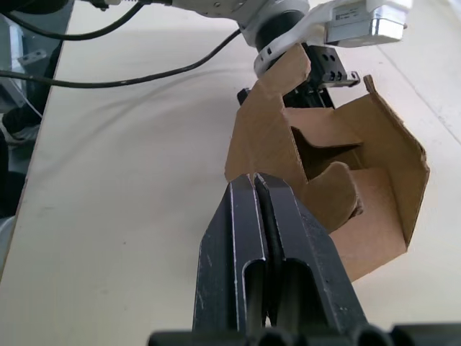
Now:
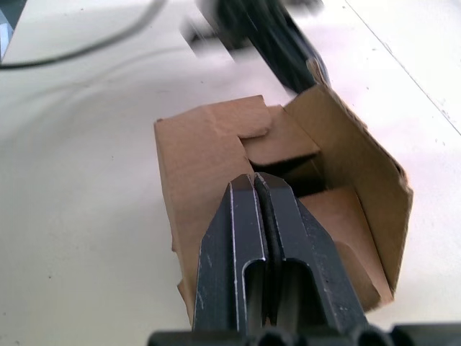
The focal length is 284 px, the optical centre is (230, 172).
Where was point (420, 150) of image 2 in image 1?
hidden
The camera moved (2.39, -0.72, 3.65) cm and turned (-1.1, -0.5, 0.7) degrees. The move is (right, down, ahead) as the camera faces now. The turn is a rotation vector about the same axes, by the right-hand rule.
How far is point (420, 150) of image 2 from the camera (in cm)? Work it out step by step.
Same point in image 1: hidden, so can't triangulate
Estimated depth ≈ 22.3 cm
